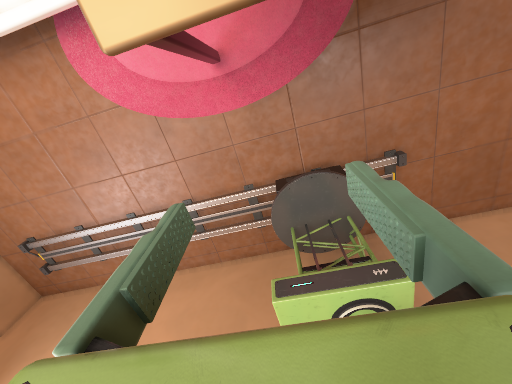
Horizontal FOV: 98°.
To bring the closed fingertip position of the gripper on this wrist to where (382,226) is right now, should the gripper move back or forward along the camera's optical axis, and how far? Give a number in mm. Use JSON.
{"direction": "back", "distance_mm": 49}

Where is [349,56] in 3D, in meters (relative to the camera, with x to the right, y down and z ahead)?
(0.443, -0.642, 1.059)

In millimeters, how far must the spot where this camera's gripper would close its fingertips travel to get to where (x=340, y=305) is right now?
565

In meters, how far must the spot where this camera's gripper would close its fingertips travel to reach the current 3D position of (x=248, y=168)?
1.193

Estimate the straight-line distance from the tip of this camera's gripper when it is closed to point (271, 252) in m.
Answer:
1.533

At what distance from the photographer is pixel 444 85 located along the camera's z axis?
3.610 ft

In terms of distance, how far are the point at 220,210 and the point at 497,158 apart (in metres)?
1.631

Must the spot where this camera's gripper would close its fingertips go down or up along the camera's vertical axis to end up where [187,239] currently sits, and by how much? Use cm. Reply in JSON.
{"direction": "down", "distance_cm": 2.6}

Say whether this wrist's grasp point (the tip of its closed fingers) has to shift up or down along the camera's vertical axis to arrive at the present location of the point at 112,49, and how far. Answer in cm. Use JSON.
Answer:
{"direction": "up", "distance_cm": 24.2}

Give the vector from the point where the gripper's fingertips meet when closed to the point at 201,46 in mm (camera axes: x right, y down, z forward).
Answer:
(-191, -500, 615)

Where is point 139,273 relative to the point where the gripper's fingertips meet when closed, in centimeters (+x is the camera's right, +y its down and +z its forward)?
(-5.5, 3.1, -5.0)

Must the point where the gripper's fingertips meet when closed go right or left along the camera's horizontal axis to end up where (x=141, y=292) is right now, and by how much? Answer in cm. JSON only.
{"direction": "left", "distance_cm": 5.3}

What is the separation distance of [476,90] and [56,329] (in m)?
2.879

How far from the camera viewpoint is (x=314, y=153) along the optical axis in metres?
1.275

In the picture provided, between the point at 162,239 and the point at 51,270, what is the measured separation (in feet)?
7.474

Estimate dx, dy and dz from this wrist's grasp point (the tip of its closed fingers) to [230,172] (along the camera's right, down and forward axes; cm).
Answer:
(-15.9, -12.2, 119.9)

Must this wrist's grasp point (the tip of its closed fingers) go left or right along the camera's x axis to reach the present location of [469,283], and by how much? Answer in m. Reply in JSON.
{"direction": "right", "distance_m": 0.049}

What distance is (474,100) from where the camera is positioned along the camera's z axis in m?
1.126

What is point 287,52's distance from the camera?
1054mm

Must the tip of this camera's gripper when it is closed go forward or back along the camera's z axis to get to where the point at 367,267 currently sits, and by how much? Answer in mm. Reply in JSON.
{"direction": "forward", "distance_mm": 453}
